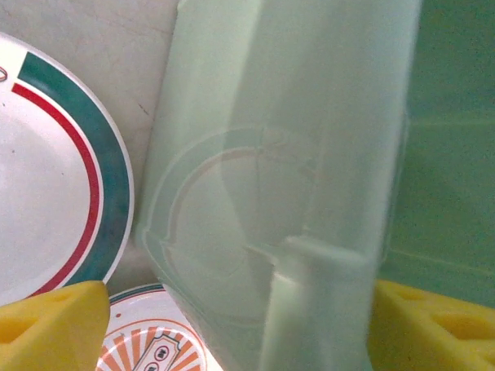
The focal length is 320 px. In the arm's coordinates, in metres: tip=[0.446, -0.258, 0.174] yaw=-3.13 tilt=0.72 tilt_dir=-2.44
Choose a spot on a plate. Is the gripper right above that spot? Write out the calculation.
Plate: pixel (54, 181)
Going straight down, the gripper lands at: (111, 226)
Offset right in the picture ≈ -0.032 m
Offset up in the picture ≈ 0.030 m
Picture right, in the arm's axes = (cos(yaw), sin(yaw)) = (cos(-3.13), sin(-3.13)) = (-1.000, -0.012)
Picture up, in the arm's axes = (-sin(yaw), cos(yaw)) = (0.012, -1.000)
Move = offset right × picture right + offset up × picture up = -0.032 × (-1.000, -0.012) + 0.030 × (0.012, -1.000) = (0.032, -0.030) m
Goal = tip + move = (0.446, -0.258) + (0.032, -0.030) = (0.478, -0.288) m
Length of the move = √(0.032² + (-0.030)²) = 0.044 m
Lined up (within 0.02 m)? 0.044 ≥ 0.02, so no
